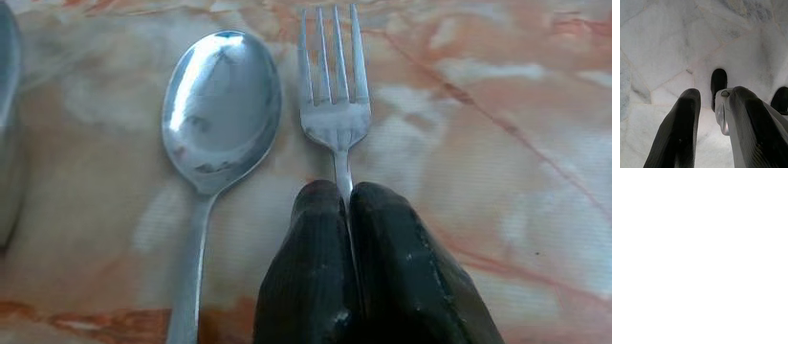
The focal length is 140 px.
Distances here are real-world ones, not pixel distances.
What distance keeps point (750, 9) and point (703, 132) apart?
59.6 centimetres

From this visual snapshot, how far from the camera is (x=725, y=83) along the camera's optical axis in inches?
24.77

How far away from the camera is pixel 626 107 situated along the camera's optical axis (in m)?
0.68

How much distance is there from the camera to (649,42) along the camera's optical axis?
0.65 m

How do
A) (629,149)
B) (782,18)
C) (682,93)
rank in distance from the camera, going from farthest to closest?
(629,149)
(782,18)
(682,93)

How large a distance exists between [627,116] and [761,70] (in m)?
0.67

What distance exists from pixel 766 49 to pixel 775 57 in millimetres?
53

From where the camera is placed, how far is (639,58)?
2.148ft

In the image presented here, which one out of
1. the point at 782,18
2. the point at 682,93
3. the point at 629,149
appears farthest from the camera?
the point at 629,149

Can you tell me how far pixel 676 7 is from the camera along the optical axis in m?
0.63

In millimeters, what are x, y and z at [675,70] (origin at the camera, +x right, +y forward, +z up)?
(-128, 656, 61)

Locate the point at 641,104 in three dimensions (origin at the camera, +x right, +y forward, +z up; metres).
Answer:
(-0.297, 0.680, -0.098)

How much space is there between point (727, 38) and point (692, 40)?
15.6cm

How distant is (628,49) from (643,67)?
0.340 ft

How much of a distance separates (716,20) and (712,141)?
55.9cm

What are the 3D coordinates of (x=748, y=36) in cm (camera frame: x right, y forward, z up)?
(19.9, 63.3, 21.1)

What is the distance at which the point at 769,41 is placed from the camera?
0.64 metres

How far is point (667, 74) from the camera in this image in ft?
2.16

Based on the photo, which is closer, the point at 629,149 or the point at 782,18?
the point at 782,18

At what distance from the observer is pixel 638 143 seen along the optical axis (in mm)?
705

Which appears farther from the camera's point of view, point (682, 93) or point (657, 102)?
point (657, 102)

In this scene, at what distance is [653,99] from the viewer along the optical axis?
2.215ft

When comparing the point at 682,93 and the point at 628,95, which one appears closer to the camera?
the point at 682,93
